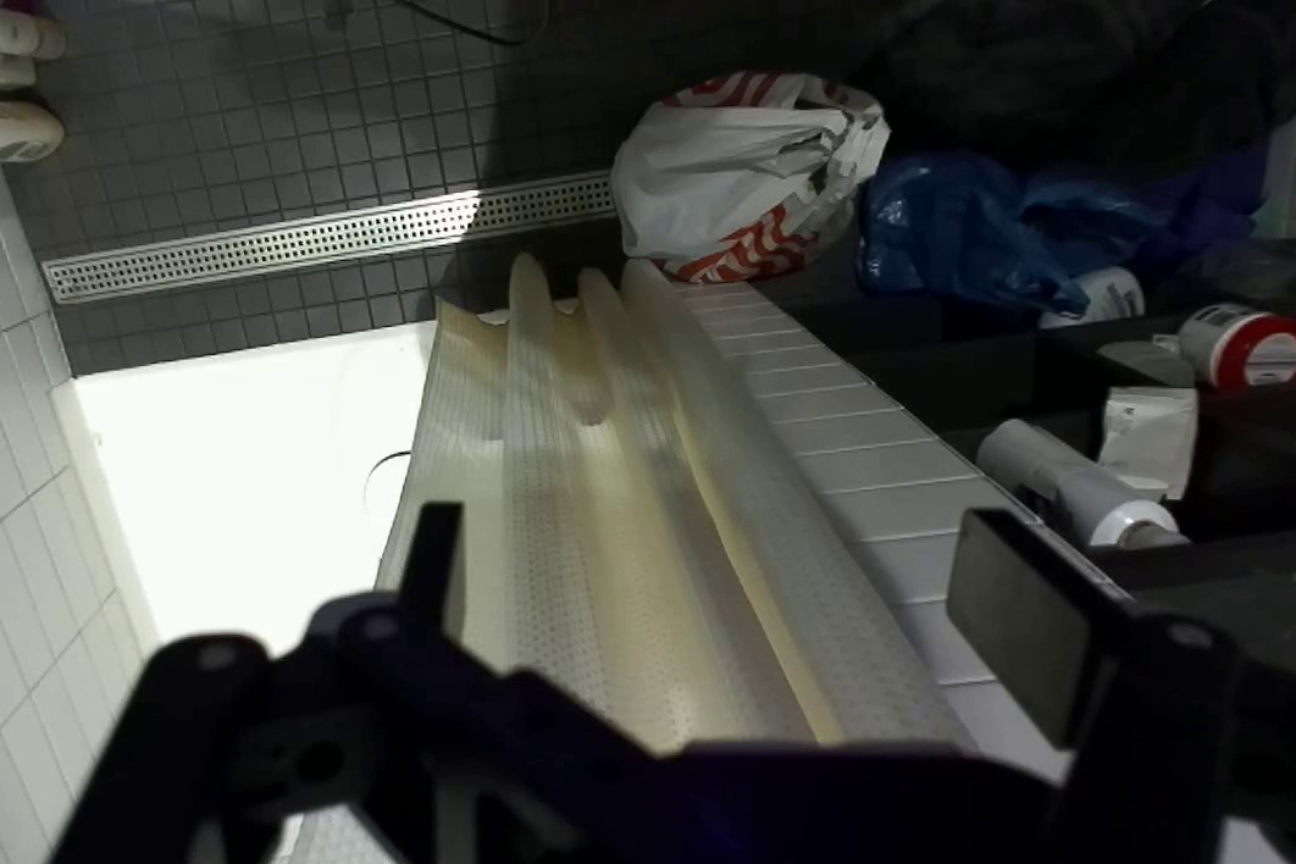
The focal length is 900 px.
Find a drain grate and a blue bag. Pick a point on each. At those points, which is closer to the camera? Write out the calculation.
Drain grate: pixel (569, 199), depth ≈ 144.0 cm
Blue bag: pixel (980, 236), depth ≈ 125.0 cm
Compare the depths: 125.0 < 144.0
Answer: blue bag
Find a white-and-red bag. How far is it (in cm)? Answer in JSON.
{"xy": [747, 156], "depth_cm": 121.8}
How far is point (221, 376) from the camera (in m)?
1.503
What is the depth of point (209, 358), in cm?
150.0
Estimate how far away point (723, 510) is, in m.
0.614
